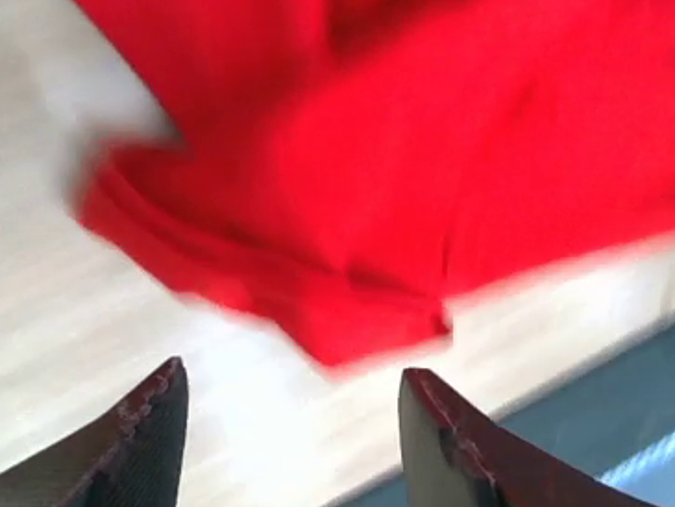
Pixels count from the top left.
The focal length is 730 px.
Prompt: Between the surface at 335,132 and the surface at 52,339, how far is it, in centimetres? Number only.
Response: 11.4

Prompt: How far does the surface at 439,289 lie from the point of view of this shot, in centimetres? Number only.
Response: 29.1

Prompt: Which is at less depth: the surface at 648,245 or the surface at 193,278?
Response: surface at 193,278

Prompt: Depth to the surface at 311,58, please. I need it in centimetres. Number only.
Response: 20.9

Prompt: Are the camera and the surface at 335,132 separated by more than 12 centimeters? Write 1 for yes and 0 for no.
Response: 1

Prompt: Distance from the surface at 311,58 to the surface at 193,278, in centimetres? Number only.
Response: 7.2

